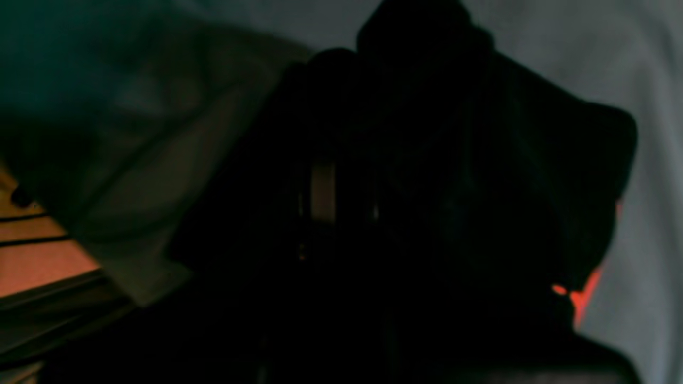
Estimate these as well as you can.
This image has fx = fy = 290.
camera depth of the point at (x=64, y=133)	7.1 in
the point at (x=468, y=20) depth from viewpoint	7.2 in
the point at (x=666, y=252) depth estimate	7.4 in
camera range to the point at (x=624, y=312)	7.3 in
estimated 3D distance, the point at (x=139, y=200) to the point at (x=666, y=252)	13.5 in
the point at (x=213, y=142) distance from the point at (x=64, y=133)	3.6 in
